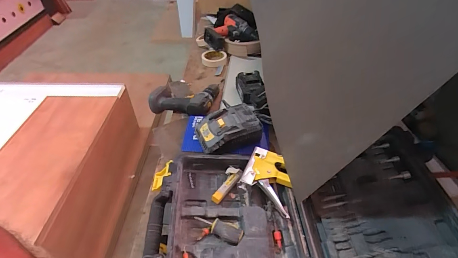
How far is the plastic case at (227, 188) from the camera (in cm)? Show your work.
Edge pixels: (240, 169), (213, 202)
Actual size ≈ 9.3 cm
Size in pixels = sqrt((240 - 213)^2 + (202 - 169)^2) = 43 px
Focal length ≈ 280 px
Depth = focal length * actual size / size in pixels = 280 * 9.3 / 43 = 60.6 cm
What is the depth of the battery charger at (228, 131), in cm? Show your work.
Edge pixels: (195, 128), (262, 128)
Actual size ≈ 16.6 cm
Size in pixels = 262 - 195 = 67 px
Depth = focal length * actual size / size in pixels = 280 * 16.6 / 67 = 69.4 cm
